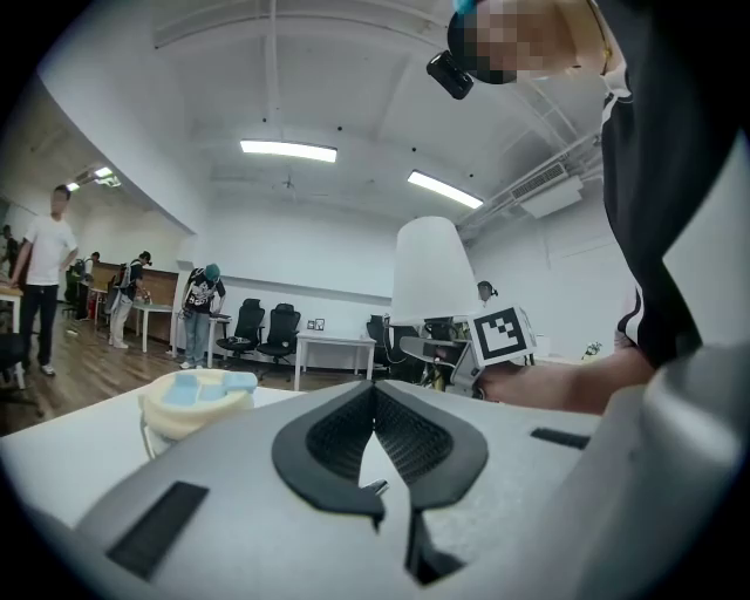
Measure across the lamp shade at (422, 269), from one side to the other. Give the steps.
Physical size ≈ 12.0 cm
Opposite edges: (394, 275), (467, 262)
Apparent size = sqrt((467 - 394)^2 + (275 - 262)^2) = 74 px
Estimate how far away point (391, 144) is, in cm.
197.8
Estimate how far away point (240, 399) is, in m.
0.10
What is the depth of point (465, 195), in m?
2.06
